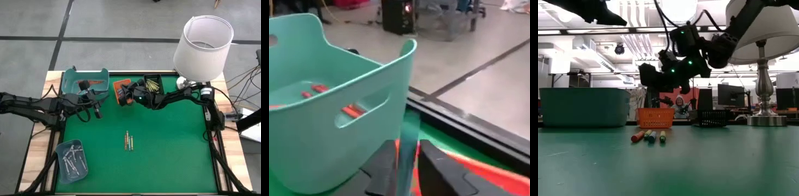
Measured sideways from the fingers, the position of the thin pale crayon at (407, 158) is 3 millimeters to the left.
